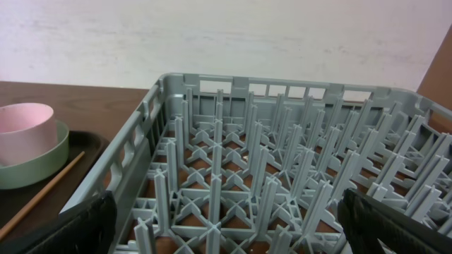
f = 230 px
remaining fingertip advance to the mint-green bowl @ (24, 173) (centimeters): 15.6
lateral move to align with the mint-green bowl @ (24, 173) (centimeters): left 24.7
